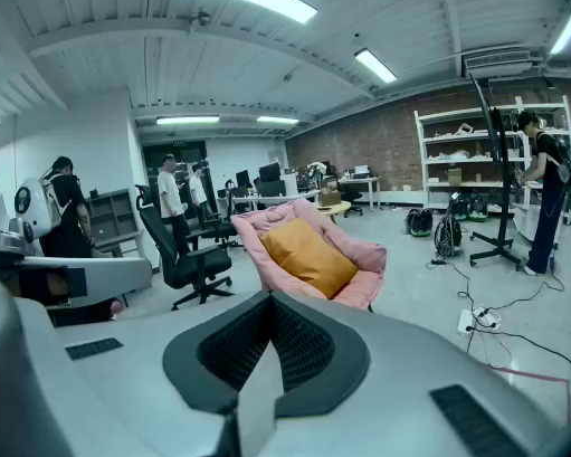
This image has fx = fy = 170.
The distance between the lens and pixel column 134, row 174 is 180.5 centimeters.
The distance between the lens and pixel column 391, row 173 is 368.9 centimeters.
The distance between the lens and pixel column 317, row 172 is 291.2 centimeters.
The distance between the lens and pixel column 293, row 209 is 122.1 centimeters.
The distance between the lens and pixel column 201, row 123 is 346.0 centimeters.
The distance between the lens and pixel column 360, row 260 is 93.9 centimeters.
